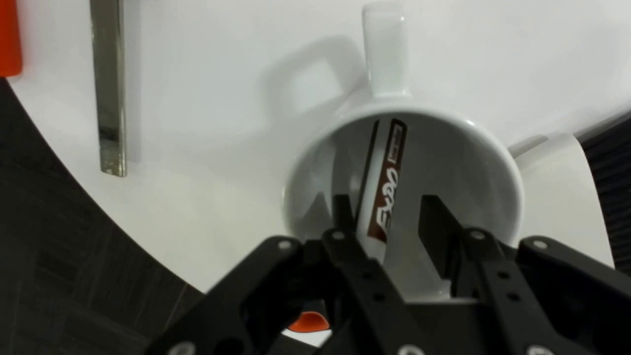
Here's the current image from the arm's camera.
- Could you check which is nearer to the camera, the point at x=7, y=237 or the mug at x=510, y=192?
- Pretty sure it's the mug at x=510, y=192.
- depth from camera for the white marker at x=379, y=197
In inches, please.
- Roughly 6.5 in from the viewpoint.
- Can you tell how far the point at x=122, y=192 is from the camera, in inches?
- Around 10.8 in.
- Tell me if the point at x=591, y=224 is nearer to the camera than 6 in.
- Nope
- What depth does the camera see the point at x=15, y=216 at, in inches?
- 55.8 in from the camera.
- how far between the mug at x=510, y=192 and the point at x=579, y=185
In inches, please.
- That's roughly 3.3 in.
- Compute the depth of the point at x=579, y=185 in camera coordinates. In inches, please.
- The depth is 7.3 in.
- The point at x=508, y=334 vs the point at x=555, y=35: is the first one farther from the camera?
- Nope
